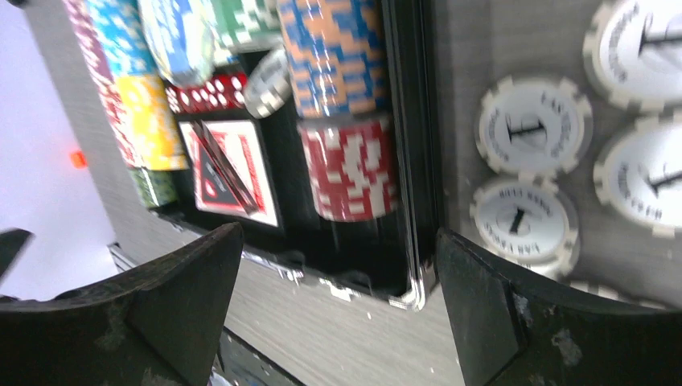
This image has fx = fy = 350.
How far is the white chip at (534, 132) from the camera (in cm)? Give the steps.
Actual size ≈ 3.6 cm
Edge pixels: (534, 76), (534, 177)
Size in pixels = 177 - 76 = 101 px
Distance from the camera = focal length × actual size / size in pixels = 350 × 3.6 / 101 = 12.5 cm
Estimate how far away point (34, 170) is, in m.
0.58
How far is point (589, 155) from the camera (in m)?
0.12
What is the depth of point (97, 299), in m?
0.07
